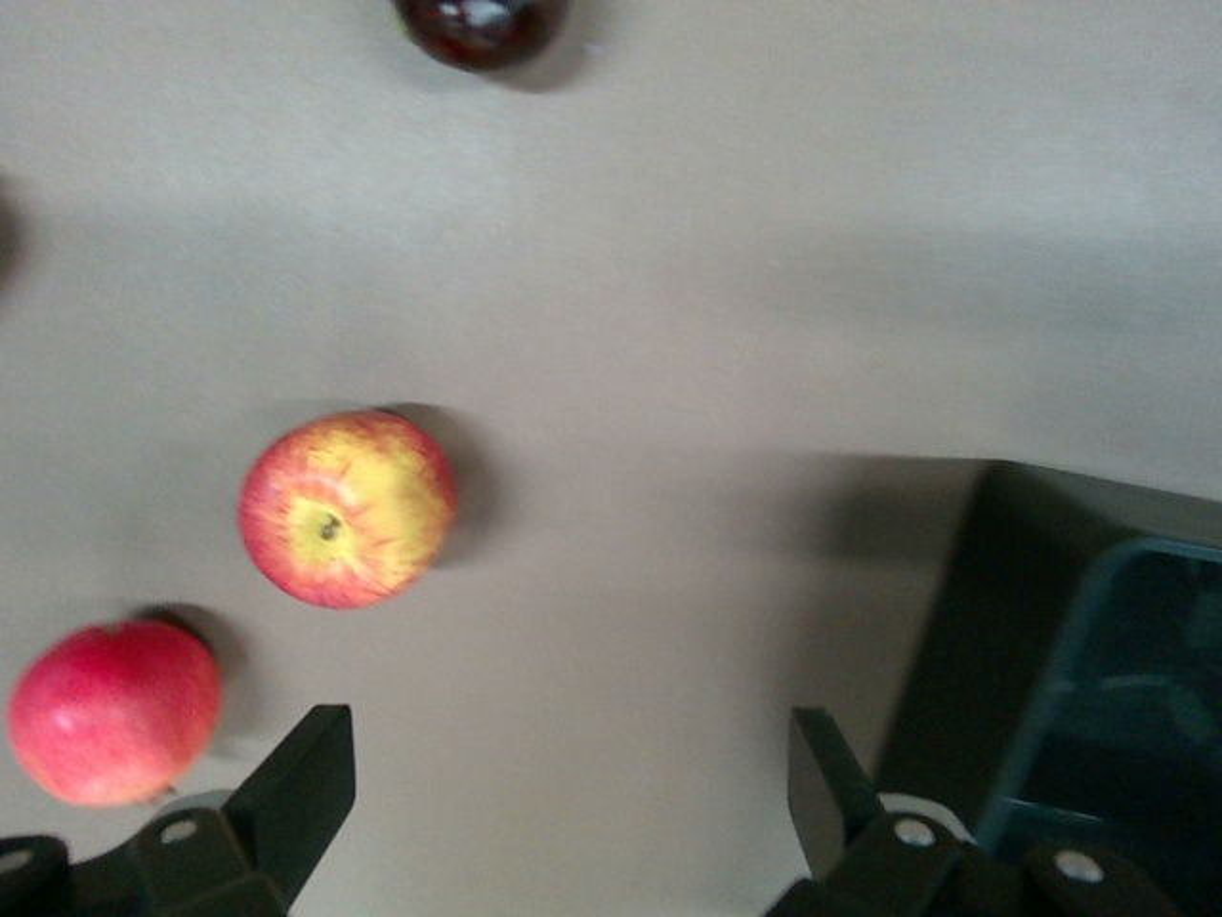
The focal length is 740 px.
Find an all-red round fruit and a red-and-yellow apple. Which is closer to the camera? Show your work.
All-red round fruit: pixel (115, 711), depth ≈ 29.9 cm
Red-and-yellow apple: pixel (348, 507), depth ≈ 25.7 cm
Comparison: 25.7 < 29.9
Answer: red-and-yellow apple
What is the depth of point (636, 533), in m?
0.320
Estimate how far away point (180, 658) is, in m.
0.326
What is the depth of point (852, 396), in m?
0.294
